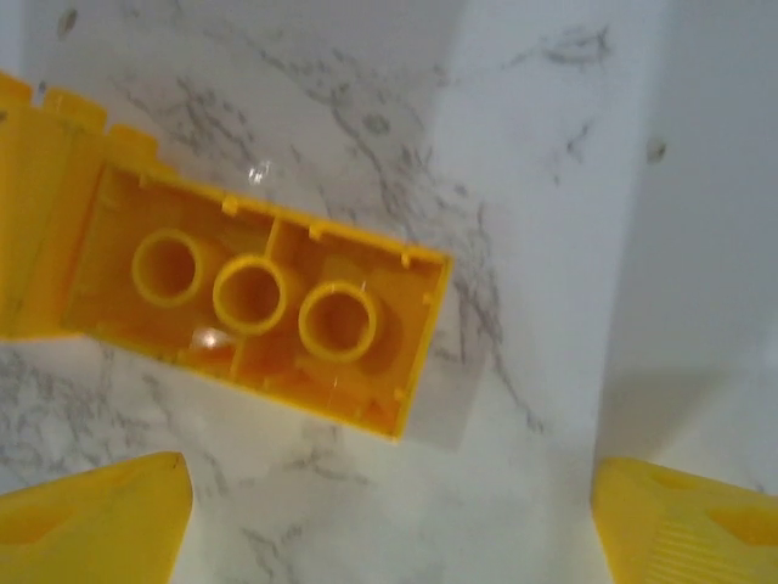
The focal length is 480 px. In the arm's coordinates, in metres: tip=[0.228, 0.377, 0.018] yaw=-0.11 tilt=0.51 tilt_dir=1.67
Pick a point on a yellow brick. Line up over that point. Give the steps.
Yellow brick: pixel (257, 304)
Where the gripper would land: (395, 471)
Offset right in the image ≈ -0.025 m
Offset up in the image ≈ 0.033 m
Image right, in the arm's axes = (cos(yaw), sin(yaw)) = (cos(-0.11), sin(-0.11)) = (0.994, -0.110)
Image up, in the arm's axes = (-sin(yaw), cos(yaw)) = (0.110, 0.994)
Move = offset right * image right + offset up * image up = -0.025 * (0.994, -0.110) + 0.033 * (0.110, 0.994) = (-0.021, 0.036) m
Target = tip + move = (0.228, 0.377) + (-0.021, 0.036) = (0.207, 0.413) m
Length of the move = sqrt((-0.021)^2 + 0.036^2) = 0.042 m
Lined up before moving (within 0.02 m)? 0.042 >= 0.02, so no
